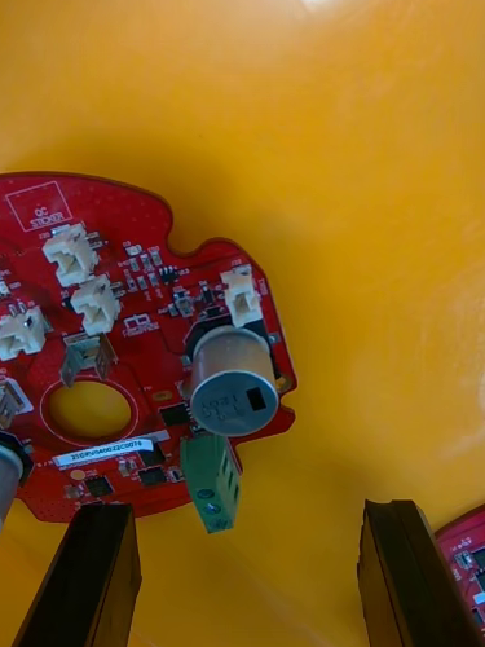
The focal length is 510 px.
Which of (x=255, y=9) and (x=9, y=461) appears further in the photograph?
(x=9, y=461)

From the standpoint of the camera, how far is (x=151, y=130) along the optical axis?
0.096 m

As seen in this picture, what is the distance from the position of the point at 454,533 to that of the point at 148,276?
11.0 centimetres

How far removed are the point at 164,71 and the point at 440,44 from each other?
5.3cm

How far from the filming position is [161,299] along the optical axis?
0.324 feet

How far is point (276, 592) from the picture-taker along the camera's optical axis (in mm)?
151

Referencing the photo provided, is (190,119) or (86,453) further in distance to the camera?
(86,453)

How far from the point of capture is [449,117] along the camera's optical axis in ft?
0.317

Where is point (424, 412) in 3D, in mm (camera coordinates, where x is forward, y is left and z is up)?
(126, -45, -22)

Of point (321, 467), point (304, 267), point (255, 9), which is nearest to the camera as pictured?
point (255, 9)

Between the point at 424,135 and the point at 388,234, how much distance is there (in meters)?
0.021

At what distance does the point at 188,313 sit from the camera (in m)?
0.101

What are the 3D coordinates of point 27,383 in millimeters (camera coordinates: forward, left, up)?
(109, 45, -12)

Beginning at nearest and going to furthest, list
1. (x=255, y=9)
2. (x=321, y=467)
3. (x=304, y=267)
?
(x=255, y=9)
(x=304, y=267)
(x=321, y=467)

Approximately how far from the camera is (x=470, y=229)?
107mm

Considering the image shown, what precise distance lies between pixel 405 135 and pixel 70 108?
66mm

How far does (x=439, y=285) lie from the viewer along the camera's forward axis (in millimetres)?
112

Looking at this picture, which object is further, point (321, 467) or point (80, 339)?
point (321, 467)

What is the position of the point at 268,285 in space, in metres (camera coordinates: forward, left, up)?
(0.103, -0.005, 0.008)

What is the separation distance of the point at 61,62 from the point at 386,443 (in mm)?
112

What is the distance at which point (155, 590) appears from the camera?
148 millimetres

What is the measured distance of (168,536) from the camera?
14.0 cm

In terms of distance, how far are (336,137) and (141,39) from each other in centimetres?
4.1
